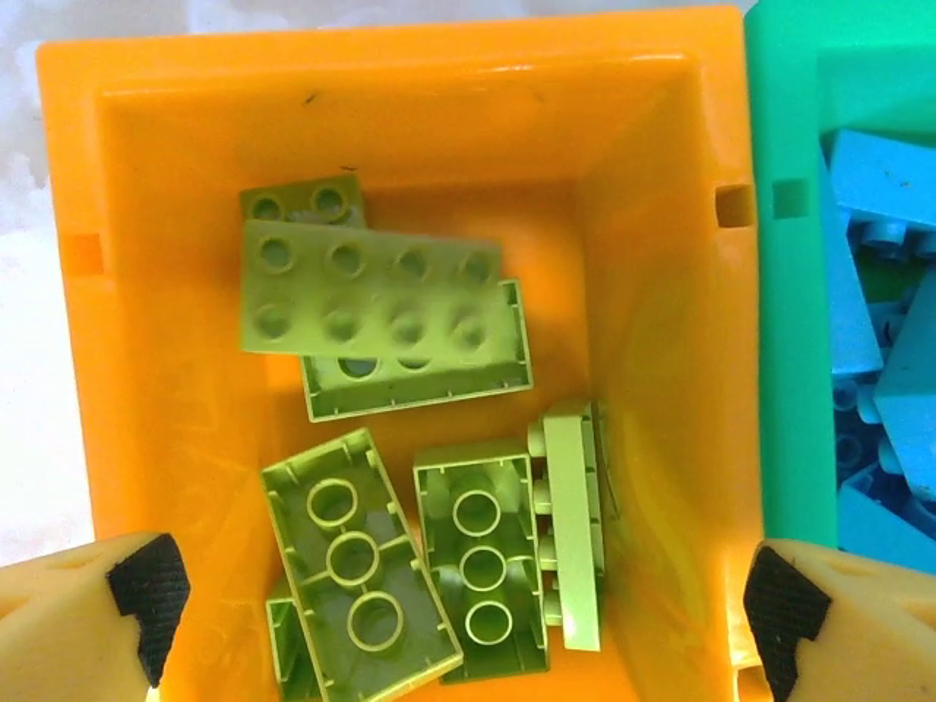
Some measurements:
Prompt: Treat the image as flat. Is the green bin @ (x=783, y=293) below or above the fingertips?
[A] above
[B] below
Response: A

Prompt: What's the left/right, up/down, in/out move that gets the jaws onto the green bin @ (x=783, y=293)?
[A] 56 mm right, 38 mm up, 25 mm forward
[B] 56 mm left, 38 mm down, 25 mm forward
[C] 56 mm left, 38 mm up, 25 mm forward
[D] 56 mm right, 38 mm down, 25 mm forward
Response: A

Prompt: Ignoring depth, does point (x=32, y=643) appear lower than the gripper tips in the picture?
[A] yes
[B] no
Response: A

